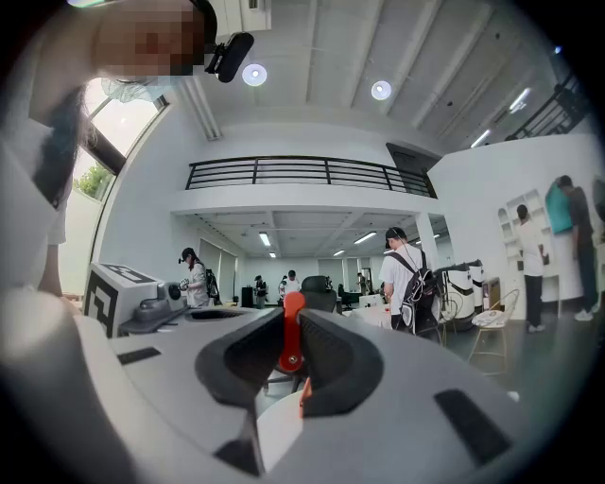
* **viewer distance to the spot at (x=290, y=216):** 3.3 m
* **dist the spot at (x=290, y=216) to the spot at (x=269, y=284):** 3.2 m
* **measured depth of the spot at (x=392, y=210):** 2.6 m
